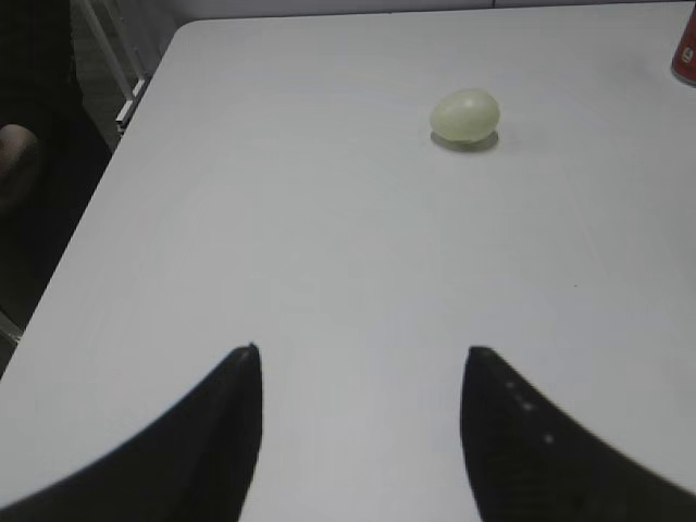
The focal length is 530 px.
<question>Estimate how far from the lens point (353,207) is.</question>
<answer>43.9cm.</answer>
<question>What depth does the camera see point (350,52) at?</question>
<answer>59.2cm.</answer>
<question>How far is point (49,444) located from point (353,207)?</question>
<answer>26.7cm.</answer>
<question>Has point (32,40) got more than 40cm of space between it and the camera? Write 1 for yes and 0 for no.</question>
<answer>1</answer>
